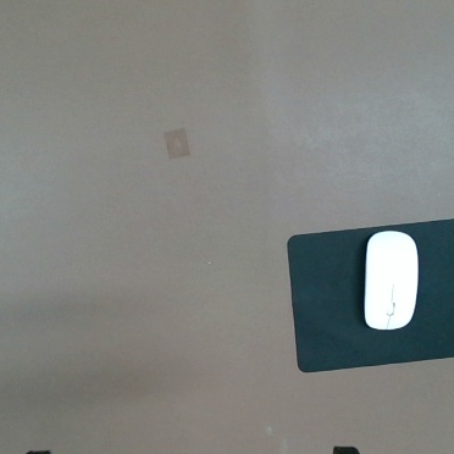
Guess how far the mouse seen at (x=393, y=255) is from the lens.
1. 236.4 cm
2. 111.3 cm
3. 52.4 cm
3
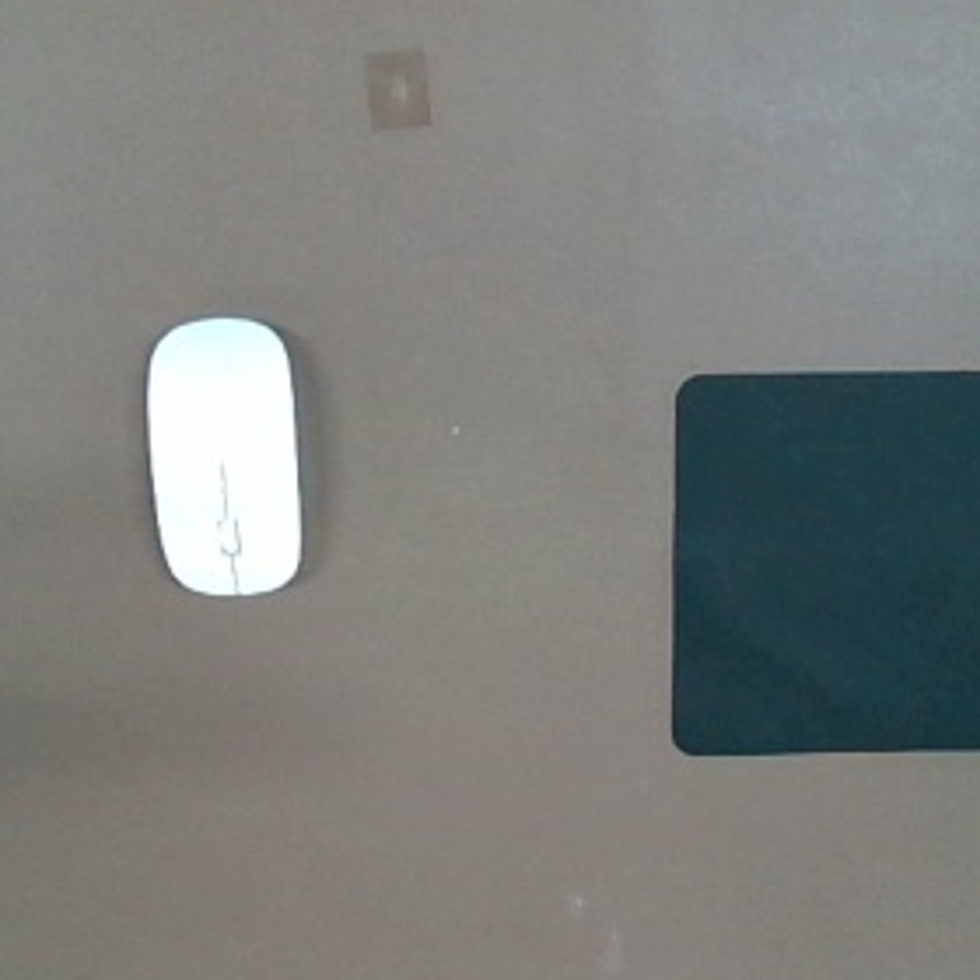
Guess how far the mouse seen at (x=218, y=397) is from the lens.
1. 251.8 cm
2. 53.9 cm
3. 116.5 cm
4. 544.1 cm
2
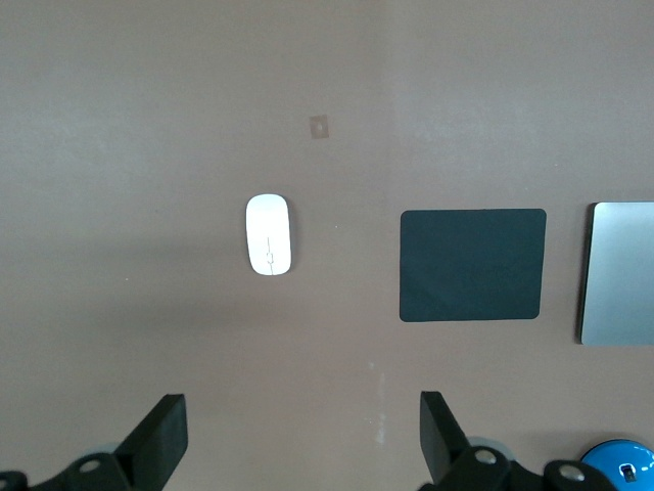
Guess how far the mouse seen at (x=267, y=212) is from the lens.
1. 53.8 cm
2. 28.3 cm
1
